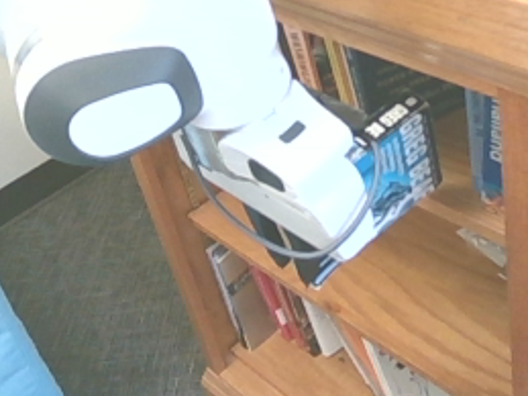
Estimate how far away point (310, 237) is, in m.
0.610
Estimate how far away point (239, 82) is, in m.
0.540
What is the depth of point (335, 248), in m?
0.583
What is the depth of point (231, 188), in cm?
66.8
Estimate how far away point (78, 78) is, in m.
0.481
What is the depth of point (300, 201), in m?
0.563
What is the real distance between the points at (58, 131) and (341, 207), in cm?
19.8
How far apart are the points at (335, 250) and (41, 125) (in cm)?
22.3
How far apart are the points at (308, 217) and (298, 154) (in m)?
0.062
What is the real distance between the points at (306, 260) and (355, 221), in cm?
11.9
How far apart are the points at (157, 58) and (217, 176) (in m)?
0.203
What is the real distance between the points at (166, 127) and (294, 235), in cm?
18.2
